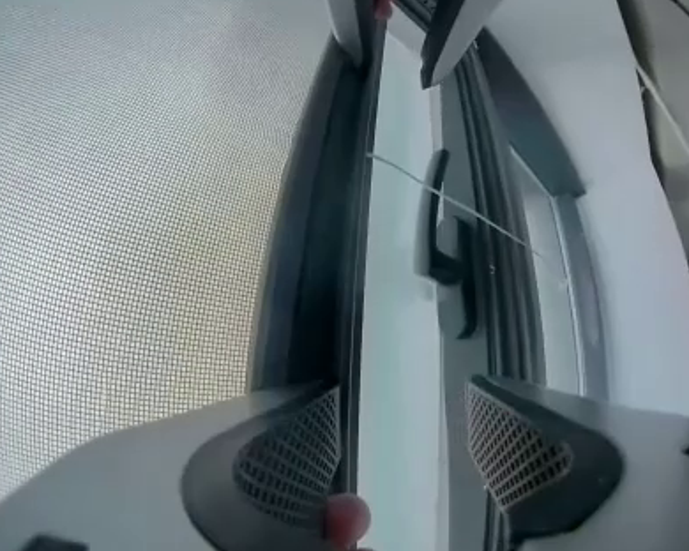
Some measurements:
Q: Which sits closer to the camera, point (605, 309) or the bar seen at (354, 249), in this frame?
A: the bar seen at (354, 249)
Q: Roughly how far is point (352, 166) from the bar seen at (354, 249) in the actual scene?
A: approximately 1.7 inches
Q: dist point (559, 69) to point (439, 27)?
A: approximately 18.0 inches
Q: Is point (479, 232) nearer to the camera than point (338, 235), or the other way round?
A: point (338, 235)
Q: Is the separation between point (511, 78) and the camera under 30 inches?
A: yes
